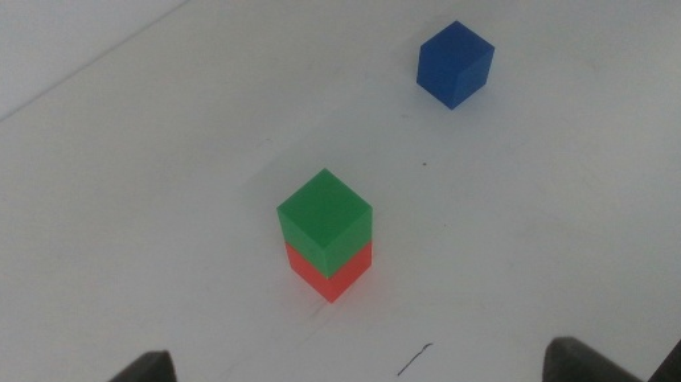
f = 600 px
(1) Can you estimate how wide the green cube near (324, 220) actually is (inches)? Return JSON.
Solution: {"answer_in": 2.6}
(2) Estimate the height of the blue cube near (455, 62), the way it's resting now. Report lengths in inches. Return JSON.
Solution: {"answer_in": 2.4}
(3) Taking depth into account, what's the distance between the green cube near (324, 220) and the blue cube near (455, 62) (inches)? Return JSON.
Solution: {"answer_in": 9.5}
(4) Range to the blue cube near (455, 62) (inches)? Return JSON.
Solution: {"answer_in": 22.4}
